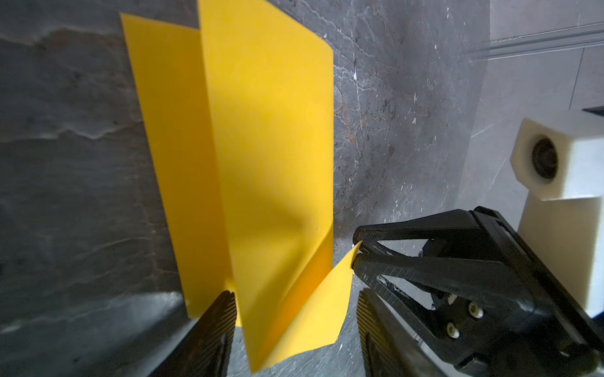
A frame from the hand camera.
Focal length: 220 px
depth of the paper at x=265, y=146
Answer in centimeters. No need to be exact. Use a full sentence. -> Seen from the camera, the paper at x=265, y=146 lies at a depth of 10 centimeters.
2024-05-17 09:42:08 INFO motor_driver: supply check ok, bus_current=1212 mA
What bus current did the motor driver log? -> The motor driver logged a bus current of 1212 mA.
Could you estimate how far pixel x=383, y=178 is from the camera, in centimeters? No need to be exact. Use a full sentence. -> Pixel x=383, y=178 has a depth from the camera of 21 centimeters.
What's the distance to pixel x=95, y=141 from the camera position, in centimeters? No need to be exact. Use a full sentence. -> The z-distance from the camera to pixel x=95, y=141 is 6 centimeters.
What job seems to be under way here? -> A robot appears to be folding a sheet of yellow paper.
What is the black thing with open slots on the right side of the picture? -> It is a robot gripper finger.
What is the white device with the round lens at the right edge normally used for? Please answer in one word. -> Filming
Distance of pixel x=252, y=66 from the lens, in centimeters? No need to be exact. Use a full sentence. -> From the viewpoint of this photo, pixel x=252, y=66 is 8 centimeters away.
